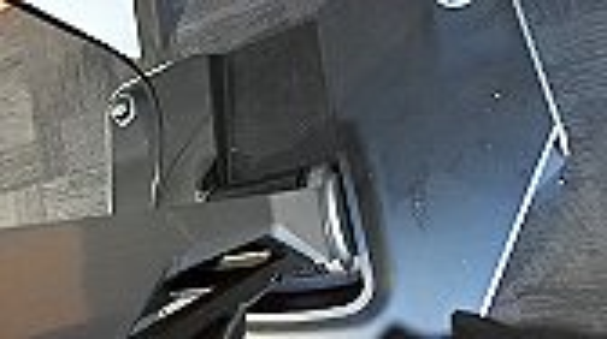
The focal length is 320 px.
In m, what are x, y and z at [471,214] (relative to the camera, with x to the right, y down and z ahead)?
(0.196, 0.047, 0.350)

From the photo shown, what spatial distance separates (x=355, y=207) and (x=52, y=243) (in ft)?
0.987

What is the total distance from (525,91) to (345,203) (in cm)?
23.5

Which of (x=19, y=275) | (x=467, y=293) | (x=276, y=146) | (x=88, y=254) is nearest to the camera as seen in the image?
(x=19, y=275)

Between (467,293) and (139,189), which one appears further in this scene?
(139,189)

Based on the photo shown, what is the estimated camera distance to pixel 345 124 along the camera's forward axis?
1.360 feet

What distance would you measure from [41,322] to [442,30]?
0.447 metres

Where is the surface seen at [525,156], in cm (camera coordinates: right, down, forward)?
(24.9, -1.7, 33.9)

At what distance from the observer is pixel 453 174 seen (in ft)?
1.185

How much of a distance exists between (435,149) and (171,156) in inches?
15.50

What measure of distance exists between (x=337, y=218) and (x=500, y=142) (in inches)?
7.99

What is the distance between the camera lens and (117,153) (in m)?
0.559

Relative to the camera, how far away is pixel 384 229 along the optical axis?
37.8cm

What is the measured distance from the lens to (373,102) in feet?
1.331

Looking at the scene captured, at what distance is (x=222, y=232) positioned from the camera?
0.183 metres

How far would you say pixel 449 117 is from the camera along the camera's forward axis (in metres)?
0.371

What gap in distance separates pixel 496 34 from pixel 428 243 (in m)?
0.256

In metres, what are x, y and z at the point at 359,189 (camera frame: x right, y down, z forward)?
(0.081, 0.021, 0.394)

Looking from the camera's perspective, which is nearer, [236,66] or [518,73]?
[518,73]

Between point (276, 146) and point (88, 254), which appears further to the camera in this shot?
point (276, 146)

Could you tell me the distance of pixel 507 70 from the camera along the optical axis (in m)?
0.355

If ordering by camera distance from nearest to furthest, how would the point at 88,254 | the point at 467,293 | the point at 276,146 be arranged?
the point at 88,254 → the point at 467,293 → the point at 276,146

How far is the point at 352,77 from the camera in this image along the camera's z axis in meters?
0.421
